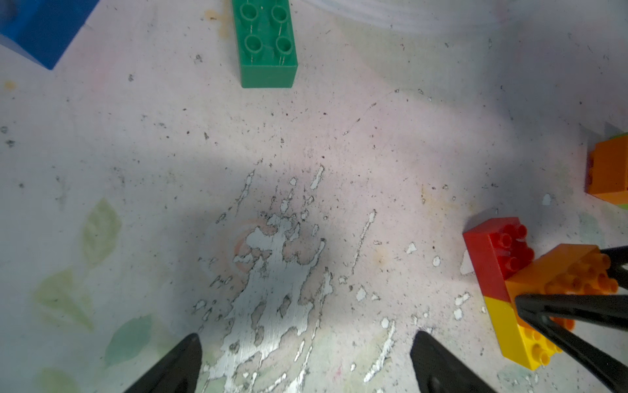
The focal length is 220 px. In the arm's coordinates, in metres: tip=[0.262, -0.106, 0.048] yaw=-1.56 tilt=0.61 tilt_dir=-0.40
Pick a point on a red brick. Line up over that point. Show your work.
Red brick: pixel (489, 258)
Spot straight below the gripper: (289, 305)
Error right in the picture ≈ 0.137 m
Error up in the picture ≈ 0.024 m
Picture right, in the arm's axes = (cos(yaw), sin(yaw)) = (cos(-1.56), sin(-1.56)) = (0.011, -1.000)
Picture up, in the arm's axes = (-sin(yaw), cos(yaw)) = (1.000, 0.011)
Move = error right × picture right + error up × picture up = 0.137 × (0.011, -1.000) + 0.024 × (1.000, 0.011) = (0.026, -0.137) m
New position = tip + move = (0.262, -0.106) + (0.026, -0.137) = (0.288, -0.243) m
Length of the move = √(0.026² + (-0.137)²) = 0.139 m
Lined up already (within 0.02 m)? 0.139 ≥ 0.02, so no
